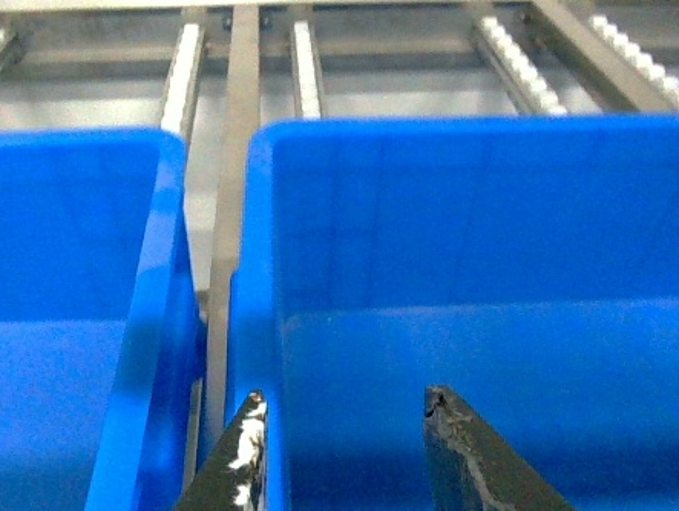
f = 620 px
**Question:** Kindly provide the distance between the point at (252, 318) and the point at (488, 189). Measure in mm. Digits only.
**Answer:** 207

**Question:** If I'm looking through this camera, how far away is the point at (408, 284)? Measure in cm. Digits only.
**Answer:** 45.3

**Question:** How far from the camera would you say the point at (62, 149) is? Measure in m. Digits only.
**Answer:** 0.354

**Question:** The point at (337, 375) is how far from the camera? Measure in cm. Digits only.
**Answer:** 42.4

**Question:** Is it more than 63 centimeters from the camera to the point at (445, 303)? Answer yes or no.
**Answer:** No.

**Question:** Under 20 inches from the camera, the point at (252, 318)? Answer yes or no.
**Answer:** Yes.

